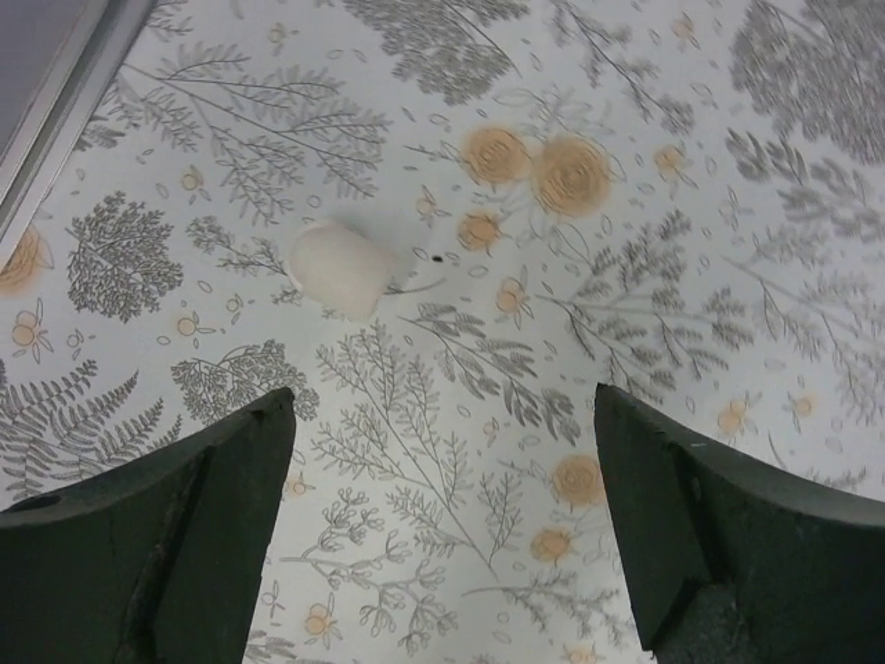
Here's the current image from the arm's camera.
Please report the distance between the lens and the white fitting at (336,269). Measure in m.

Looks like 0.22 m.

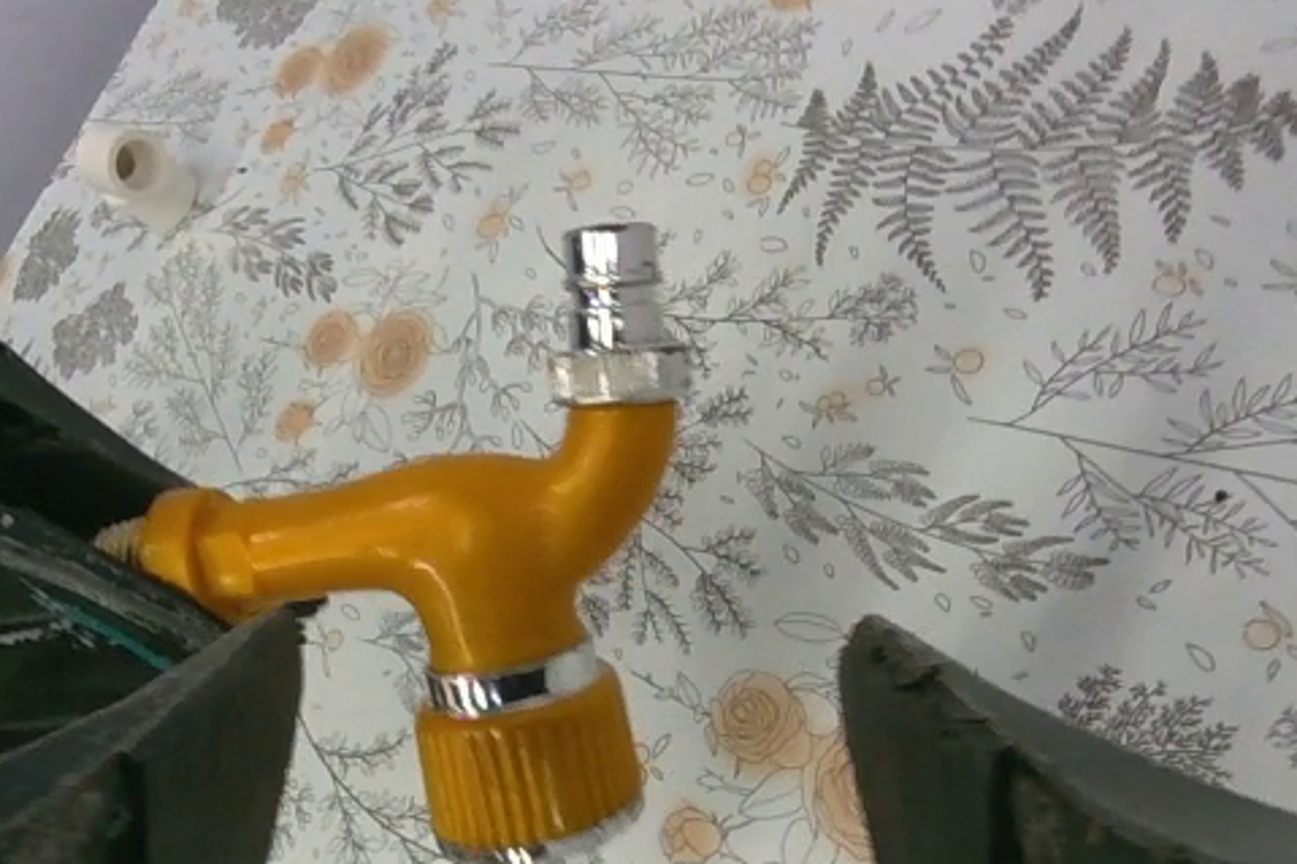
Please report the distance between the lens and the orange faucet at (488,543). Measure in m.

Looks like 0.17 m.

